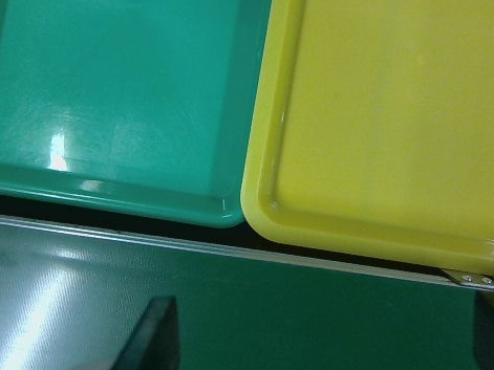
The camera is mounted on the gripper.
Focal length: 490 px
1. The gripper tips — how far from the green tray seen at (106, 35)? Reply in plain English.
Approximately 322 millimetres.
